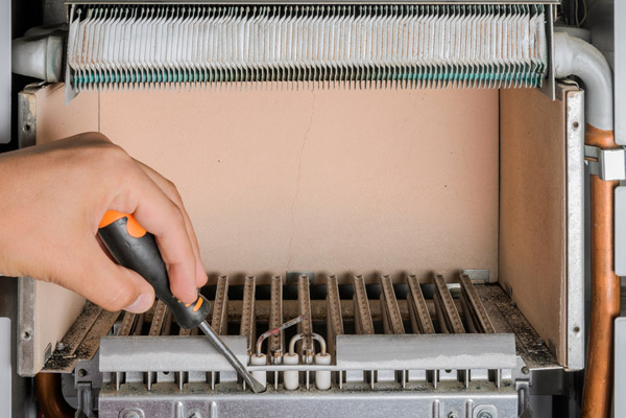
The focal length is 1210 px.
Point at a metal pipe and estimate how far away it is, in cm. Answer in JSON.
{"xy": [590, 74], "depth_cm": 75.6}
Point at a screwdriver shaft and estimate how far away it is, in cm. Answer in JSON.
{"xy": [231, 357], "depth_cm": 75.6}
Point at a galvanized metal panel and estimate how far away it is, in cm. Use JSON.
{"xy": [574, 227], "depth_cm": 75.9}
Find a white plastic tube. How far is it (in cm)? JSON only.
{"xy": [290, 373], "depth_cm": 76.8}
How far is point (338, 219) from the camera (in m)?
0.946
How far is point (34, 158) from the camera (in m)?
0.674
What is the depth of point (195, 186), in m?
0.940
